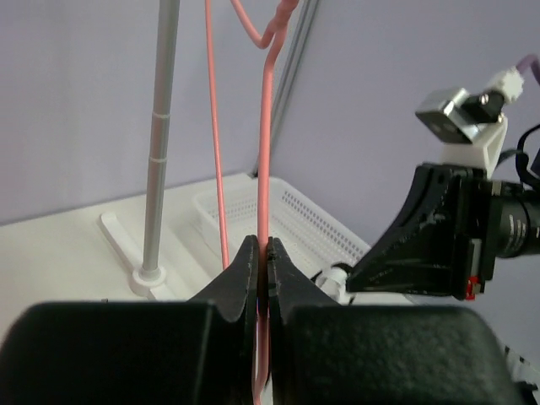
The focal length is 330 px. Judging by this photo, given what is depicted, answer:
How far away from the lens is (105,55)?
556 millimetres

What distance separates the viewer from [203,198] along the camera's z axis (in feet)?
2.19

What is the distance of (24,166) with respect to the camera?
56.8cm

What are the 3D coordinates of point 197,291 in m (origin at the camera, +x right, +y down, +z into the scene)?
(-0.019, 0.023, 0.087)

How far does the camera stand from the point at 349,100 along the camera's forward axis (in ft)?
2.67

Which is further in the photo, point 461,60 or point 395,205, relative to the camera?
point 395,205

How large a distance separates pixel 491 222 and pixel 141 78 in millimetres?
619

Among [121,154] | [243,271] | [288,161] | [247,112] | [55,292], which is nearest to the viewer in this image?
[243,271]

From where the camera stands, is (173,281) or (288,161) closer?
(173,281)

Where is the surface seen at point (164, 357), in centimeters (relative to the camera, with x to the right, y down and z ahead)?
(-1.2, 1.7, 3.7)

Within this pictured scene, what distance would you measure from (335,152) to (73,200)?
2.051 ft

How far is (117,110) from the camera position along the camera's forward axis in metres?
0.63

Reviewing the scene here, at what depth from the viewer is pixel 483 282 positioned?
0.803 ft

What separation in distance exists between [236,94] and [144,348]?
843 millimetres

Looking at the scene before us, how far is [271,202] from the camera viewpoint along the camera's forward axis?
82.8 cm

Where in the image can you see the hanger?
[266,152]

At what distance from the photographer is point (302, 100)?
90.9cm

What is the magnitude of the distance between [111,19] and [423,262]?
0.59 metres
